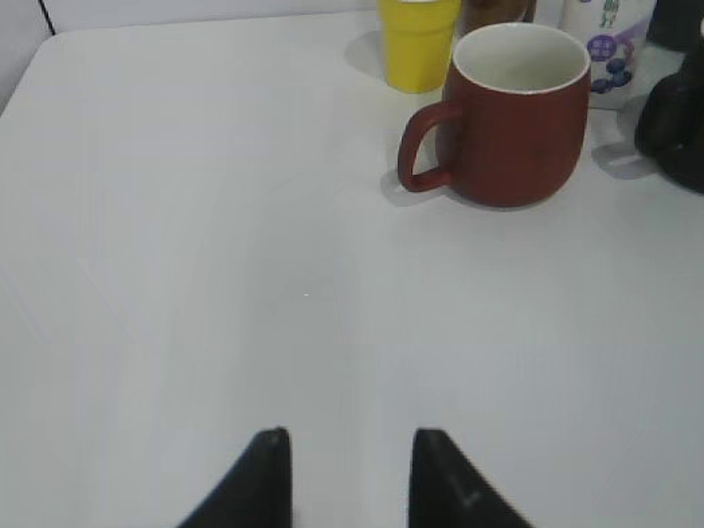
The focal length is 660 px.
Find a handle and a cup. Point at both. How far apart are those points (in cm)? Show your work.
Handle: pixel (672, 108), depth ≈ 38.3 cm
Cup: pixel (511, 114), depth ≈ 36.5 cm
Gap in the image plane ≈ 9.7 cm
Depth gap = 38.3 - 36.5 = 1.8 cm
Total distance = √(gap in the image plane² + depth gap²) = √(9.7² + 1.8²) = 9.9 cm
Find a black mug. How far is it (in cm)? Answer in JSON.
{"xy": [701, 120], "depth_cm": 38.8}
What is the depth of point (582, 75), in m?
0.363
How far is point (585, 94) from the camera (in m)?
0.373
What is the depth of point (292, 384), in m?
0.334
